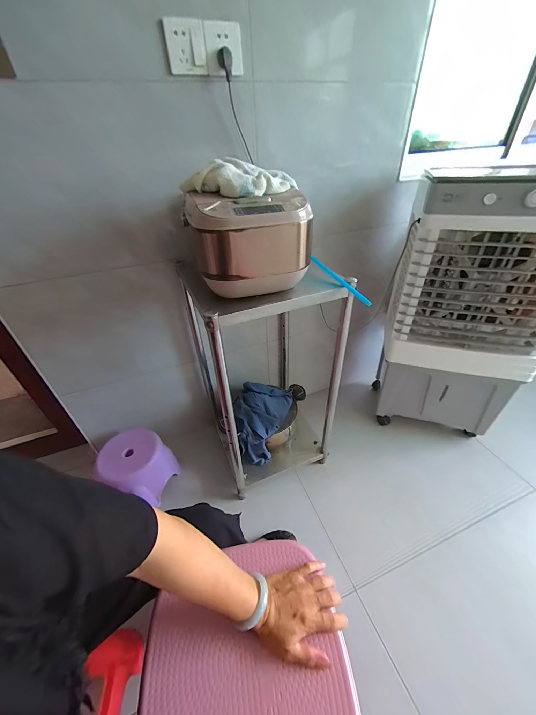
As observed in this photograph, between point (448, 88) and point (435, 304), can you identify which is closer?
point (435, 304)

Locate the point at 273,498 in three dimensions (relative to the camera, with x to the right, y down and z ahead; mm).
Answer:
(21, 544, 1078)

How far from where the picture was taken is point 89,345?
1.042m

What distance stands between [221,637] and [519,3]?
2.315m

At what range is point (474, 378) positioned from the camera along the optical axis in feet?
3.415

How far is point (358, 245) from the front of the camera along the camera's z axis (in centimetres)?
112.4

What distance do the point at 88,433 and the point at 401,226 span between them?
155.9 cm

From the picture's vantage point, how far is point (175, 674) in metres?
0.404

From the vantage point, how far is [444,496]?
1.088 metres

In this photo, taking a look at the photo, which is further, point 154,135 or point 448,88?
point 448,88

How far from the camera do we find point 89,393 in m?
1.099

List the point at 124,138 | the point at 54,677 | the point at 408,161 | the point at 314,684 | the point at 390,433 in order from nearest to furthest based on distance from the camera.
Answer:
the point at 54,677, the point at 314,684, the point at 124,138, the point at 408,161, the point at 390,433

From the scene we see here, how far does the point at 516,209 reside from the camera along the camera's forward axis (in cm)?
74.0

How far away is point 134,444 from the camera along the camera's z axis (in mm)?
1077

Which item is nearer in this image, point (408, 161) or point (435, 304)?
point (435, 304)

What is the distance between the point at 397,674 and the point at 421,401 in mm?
851

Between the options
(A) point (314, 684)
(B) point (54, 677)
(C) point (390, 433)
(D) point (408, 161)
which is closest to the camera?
(B) point (54, 677)

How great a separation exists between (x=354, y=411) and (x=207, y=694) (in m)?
1.125

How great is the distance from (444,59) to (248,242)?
1563 millimetres

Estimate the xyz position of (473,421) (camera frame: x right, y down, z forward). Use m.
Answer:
(0.860, 0.270, 1.170)

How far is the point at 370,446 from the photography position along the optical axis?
127.2cm

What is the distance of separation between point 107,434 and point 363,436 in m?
1.151

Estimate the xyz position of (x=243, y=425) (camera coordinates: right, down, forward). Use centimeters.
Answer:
(-9.2, 25.3, 104.0)
